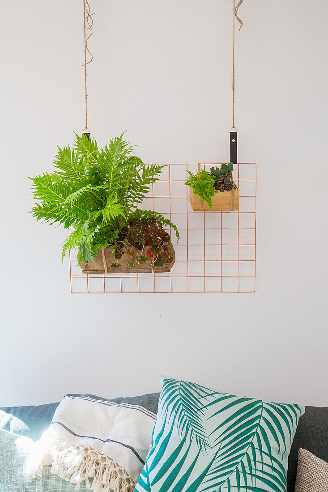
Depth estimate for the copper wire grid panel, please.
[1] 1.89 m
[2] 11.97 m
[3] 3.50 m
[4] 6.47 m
1
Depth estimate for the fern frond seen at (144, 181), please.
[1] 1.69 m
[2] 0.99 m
1
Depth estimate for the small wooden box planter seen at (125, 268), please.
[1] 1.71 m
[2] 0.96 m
1
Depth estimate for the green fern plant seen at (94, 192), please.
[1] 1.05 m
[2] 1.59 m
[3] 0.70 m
2
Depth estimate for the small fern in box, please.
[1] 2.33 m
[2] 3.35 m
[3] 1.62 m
3
